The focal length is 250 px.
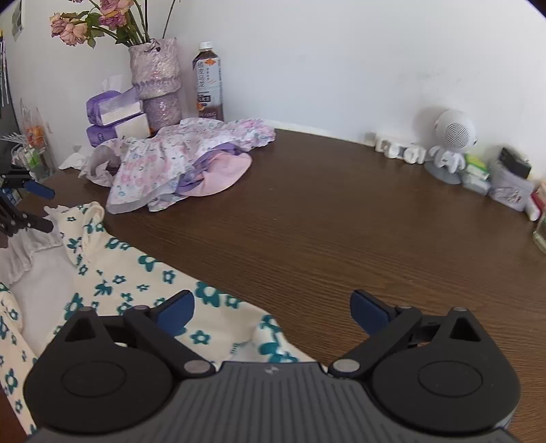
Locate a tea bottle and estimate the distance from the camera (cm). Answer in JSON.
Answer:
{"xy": [209, 85], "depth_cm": 49.5}

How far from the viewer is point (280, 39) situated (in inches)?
16.81

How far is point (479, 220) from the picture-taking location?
0.308 m

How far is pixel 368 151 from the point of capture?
46.7cm

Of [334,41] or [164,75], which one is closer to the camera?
[334,41]

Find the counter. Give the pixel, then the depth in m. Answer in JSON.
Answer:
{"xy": [341, 211], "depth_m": 0.322}

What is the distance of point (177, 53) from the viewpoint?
51.3 centimetres

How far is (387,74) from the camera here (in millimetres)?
392

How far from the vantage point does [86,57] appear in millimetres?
637

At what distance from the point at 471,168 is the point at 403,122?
0.167 m

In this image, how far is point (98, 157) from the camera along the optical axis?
14.63 inches

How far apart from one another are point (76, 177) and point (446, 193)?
730 mm

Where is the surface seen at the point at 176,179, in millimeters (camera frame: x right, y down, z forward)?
(-128, -67, 320)

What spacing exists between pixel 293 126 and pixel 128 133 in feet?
1.238

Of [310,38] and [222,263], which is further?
[310,38]

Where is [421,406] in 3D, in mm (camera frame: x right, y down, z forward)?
(29, 35, 35)

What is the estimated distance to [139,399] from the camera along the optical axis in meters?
0.038

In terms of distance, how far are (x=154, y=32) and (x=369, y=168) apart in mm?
617

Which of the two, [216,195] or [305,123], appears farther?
[305,123]
